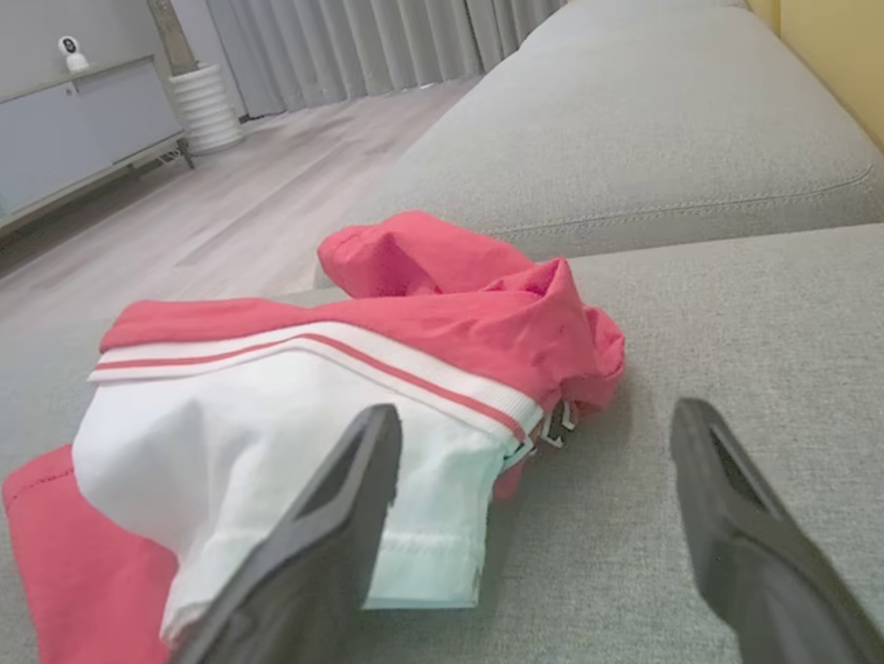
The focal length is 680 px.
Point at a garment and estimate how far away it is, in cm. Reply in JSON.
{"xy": [461, 337], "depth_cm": 21.7}
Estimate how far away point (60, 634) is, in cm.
21.1
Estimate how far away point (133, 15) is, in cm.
310.6
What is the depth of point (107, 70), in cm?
255.7
